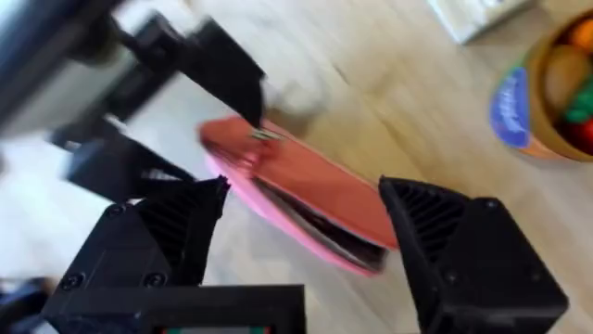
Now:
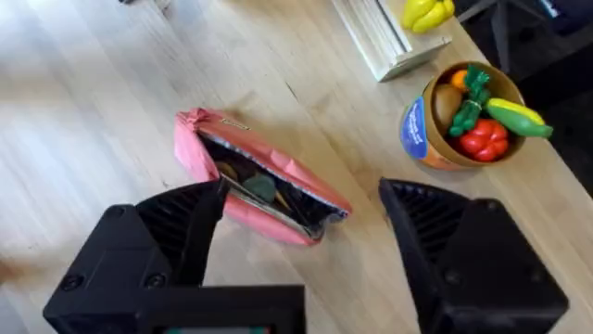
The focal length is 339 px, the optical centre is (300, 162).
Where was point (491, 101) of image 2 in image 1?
out of view
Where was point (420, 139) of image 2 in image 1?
[518, 126]
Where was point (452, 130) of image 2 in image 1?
[571, 115]
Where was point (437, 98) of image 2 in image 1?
[550, 70]
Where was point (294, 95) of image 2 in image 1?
[344, 78]
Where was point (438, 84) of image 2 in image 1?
[553, 48]
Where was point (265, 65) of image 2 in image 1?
[306, 44]
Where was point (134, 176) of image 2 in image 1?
hidden
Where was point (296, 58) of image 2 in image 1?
[345, 30]
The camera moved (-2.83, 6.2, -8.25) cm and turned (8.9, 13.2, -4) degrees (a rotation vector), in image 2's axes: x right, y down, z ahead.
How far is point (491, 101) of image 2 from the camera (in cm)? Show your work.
In image 1: out of view, so can't triangulate
Depth by eye ≈ 44.3 cm
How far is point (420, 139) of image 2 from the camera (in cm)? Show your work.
In image 1: (518, 126)
Lens distortion: small
With the camera's turn undone = (518, 126) rotated by (-8.9, -13.2, 4) degrees = (420, 191)
Shift in y = 191 - 139 = 52 px
Pixels from centre = 191 - 162 = 29 px
Depth = (focal length × move down - pixels from centre × move ahead) / shift = (339 × 6.2 - 29 × (-8.25)) / 52 = (2101.8 - (-239.25)) / 52 = 2341.05 / 52 = 45.0 cm
